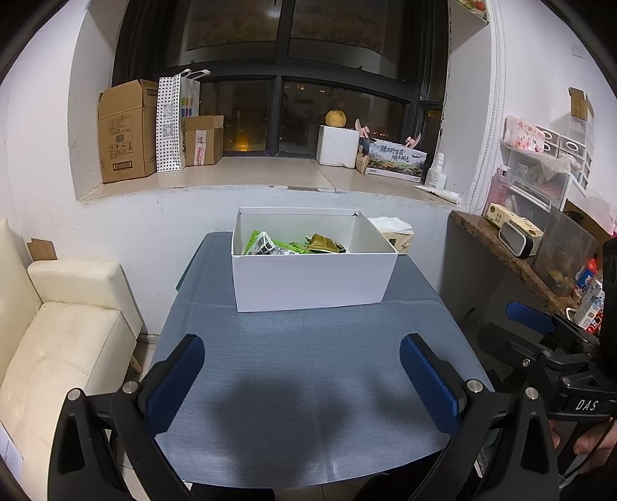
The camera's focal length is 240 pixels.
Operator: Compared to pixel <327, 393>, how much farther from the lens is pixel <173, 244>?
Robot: It's 15.1 in deeper.
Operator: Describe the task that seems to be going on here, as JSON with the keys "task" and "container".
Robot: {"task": "picking packets out of a container or placing them into it", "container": "white box"}
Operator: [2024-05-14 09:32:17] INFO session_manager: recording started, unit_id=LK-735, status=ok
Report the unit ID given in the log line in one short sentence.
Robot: The unit ID is LK-735.
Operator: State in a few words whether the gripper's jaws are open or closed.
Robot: Wide open
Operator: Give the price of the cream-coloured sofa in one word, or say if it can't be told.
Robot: Unknown
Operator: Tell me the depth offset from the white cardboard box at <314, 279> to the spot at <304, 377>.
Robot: Approximately -3.0 in.
